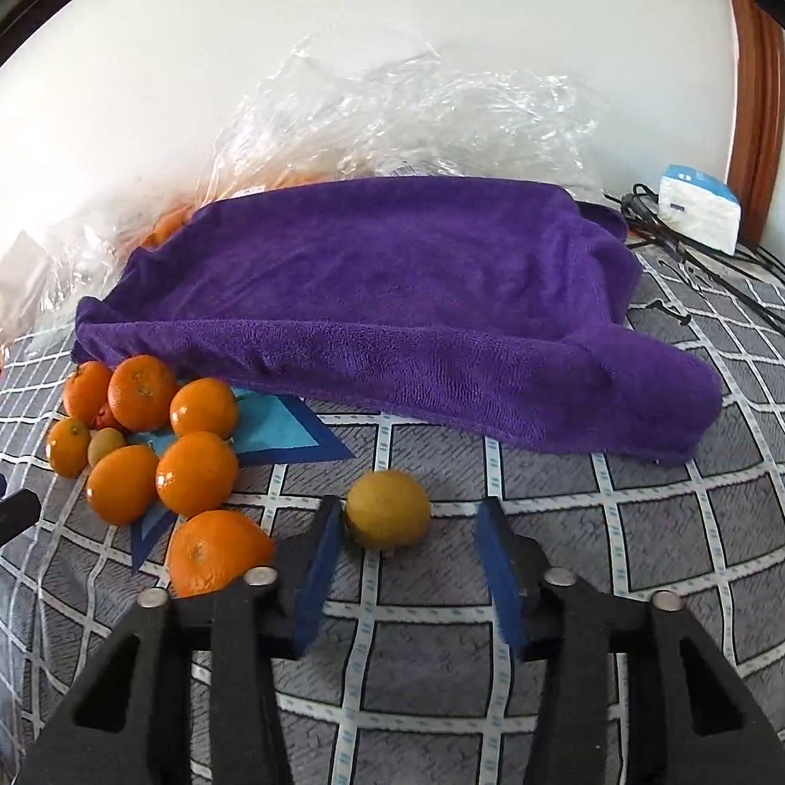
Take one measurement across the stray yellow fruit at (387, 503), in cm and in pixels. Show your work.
Real span ≈ 2.5 cm
Opposite edges: (385, 469), (390, 550)
Apparent span = √((390 − 385)² + (550 − 469)²) = 81 px
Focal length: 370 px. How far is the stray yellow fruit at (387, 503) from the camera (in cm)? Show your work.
Distance = focal length × real span / apparent span = 370 × 2.5 / 81 = 11.4 cm
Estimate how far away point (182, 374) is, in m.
0.17
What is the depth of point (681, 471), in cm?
11.9
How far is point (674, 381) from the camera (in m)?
0.11
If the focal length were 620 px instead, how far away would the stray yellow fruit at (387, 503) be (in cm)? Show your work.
Distance = focal length × real span / apparent span = 620 × 2.5 / 81 = 19.1 cm
